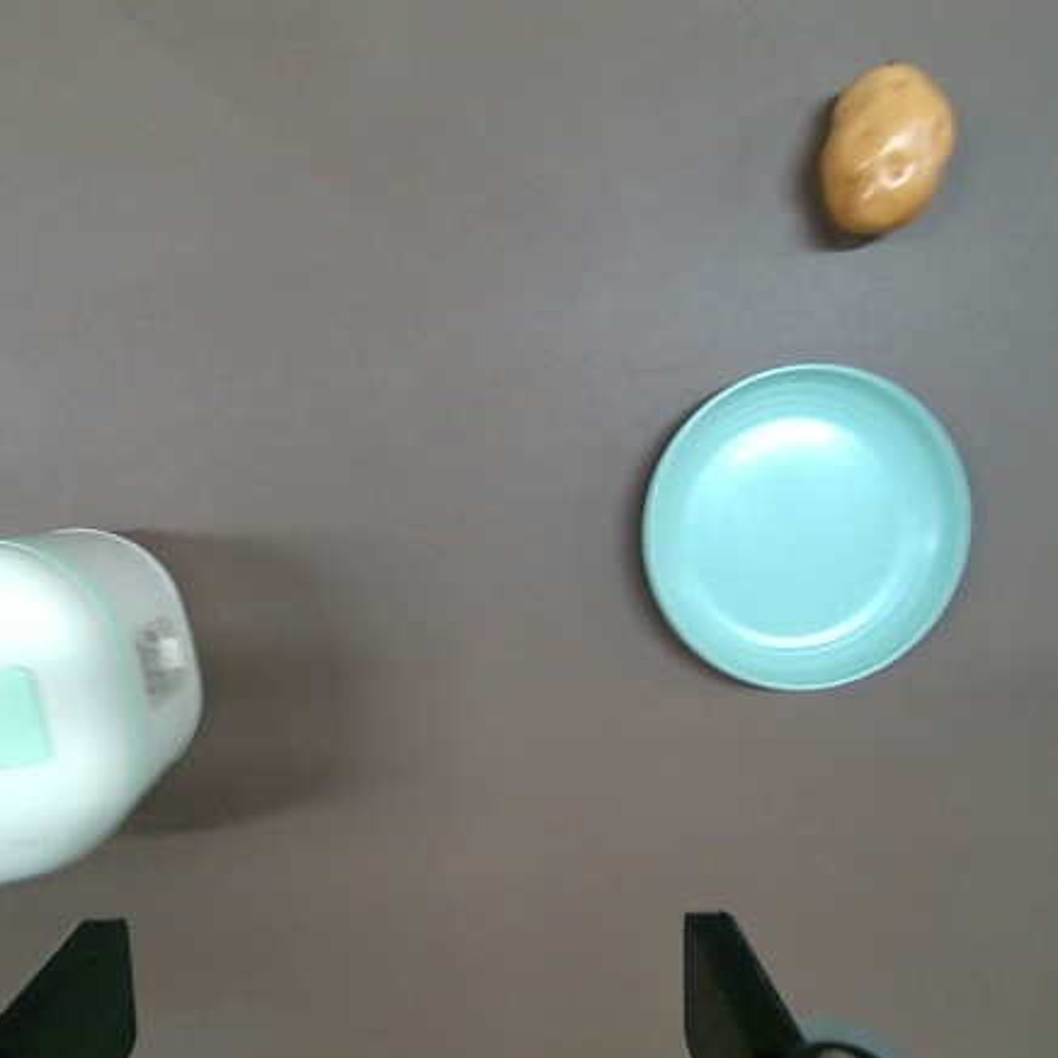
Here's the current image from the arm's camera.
> How far back from the lens is the potato? (Unit: centimeters)
51.0 cm
> What does the plate measure across? (Unit: centimeters)
19.9 cm
> How wide is the potato, for grasping purposes? (Unit: centimeters)
6.6 cm
